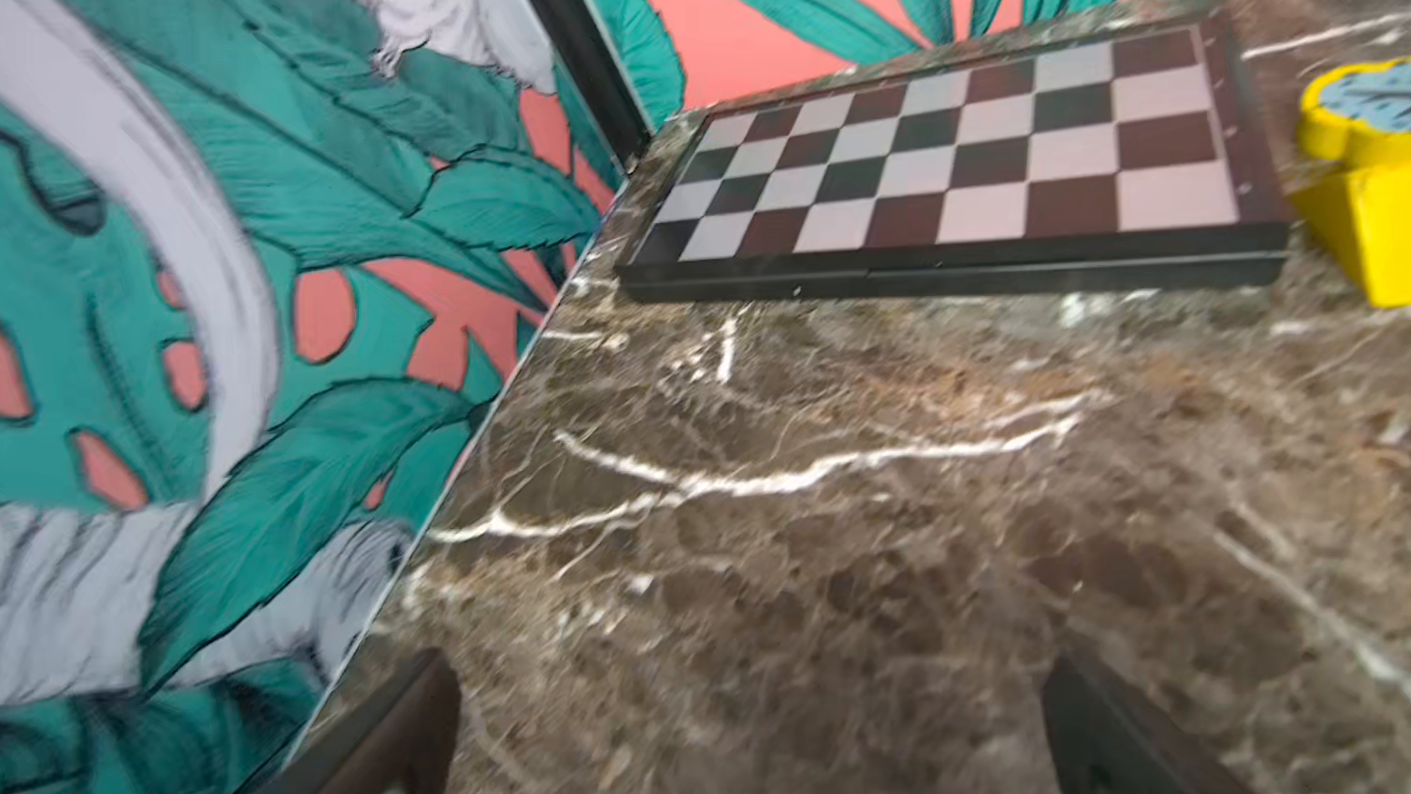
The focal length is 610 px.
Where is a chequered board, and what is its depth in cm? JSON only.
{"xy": [1068, 139], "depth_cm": 26.0}
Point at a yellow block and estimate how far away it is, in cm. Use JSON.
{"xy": [1408, 121], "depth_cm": 22.0}
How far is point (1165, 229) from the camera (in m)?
0.212
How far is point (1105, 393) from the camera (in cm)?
21.0
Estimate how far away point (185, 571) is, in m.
0.258
